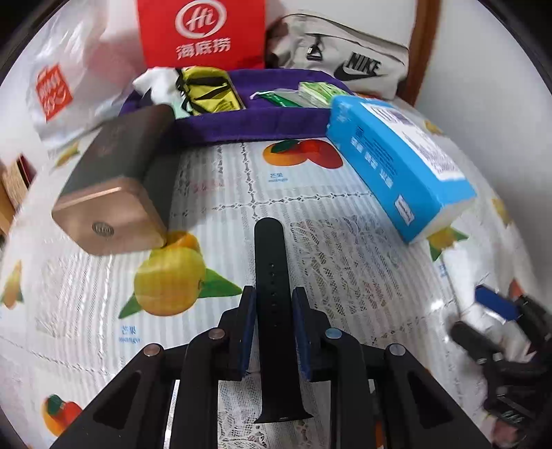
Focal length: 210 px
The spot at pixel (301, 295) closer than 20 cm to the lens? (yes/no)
Yes.
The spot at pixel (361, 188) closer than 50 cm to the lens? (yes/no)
Yes.
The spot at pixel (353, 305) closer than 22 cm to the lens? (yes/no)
Yes.
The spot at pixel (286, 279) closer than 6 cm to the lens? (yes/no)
No.
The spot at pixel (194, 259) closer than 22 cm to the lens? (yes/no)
Yes.
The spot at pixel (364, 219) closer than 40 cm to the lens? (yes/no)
Yes.
